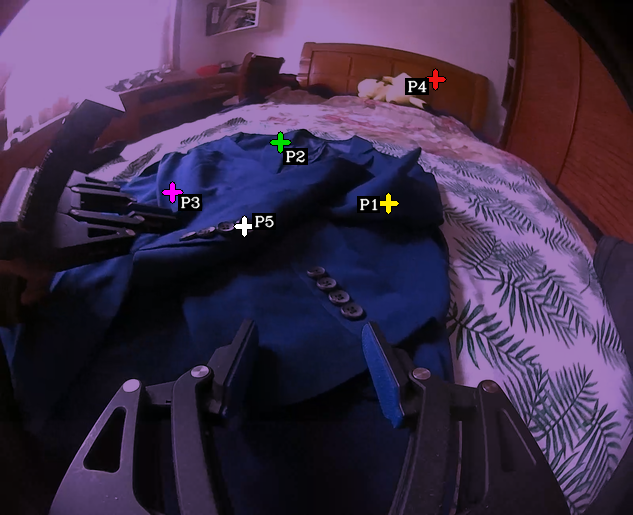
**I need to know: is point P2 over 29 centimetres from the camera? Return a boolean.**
True

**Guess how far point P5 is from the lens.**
17.4 centimetres.

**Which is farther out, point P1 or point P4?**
Point P4.

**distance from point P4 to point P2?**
159.0 centimetres.

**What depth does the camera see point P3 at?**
25.1 centimetres.

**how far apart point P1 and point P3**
24.5 centimetres.

